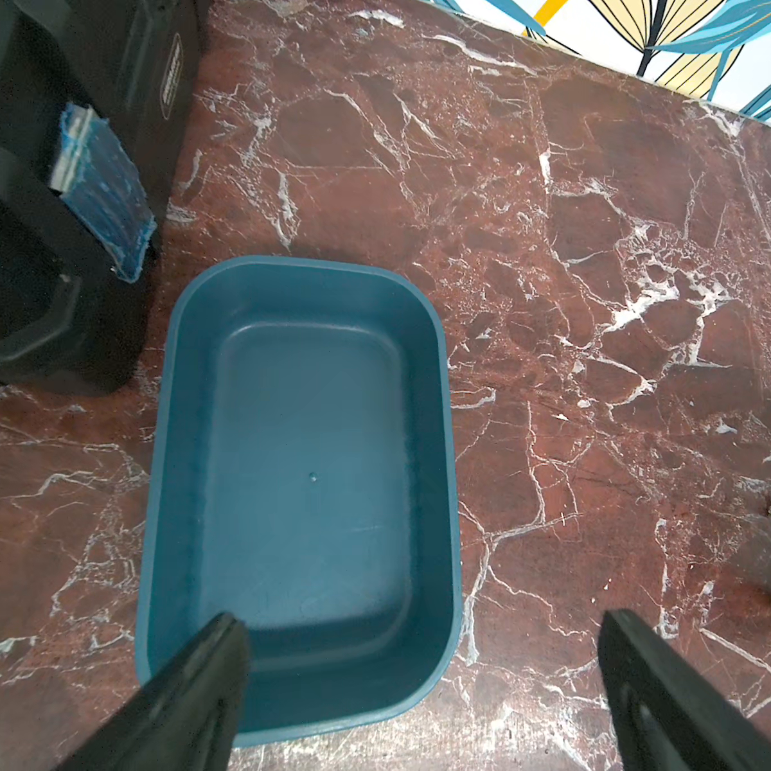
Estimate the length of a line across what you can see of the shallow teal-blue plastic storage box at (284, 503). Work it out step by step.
Real size ≈ 17.1 cm
Opposite edges: (150, 493), (457, 518)
Apparent size = sqrt((457 - 150)^2 + (518 - 493)^2) = 308 px
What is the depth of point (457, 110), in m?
0.432
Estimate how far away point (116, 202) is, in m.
0.210
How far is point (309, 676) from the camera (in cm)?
25.8
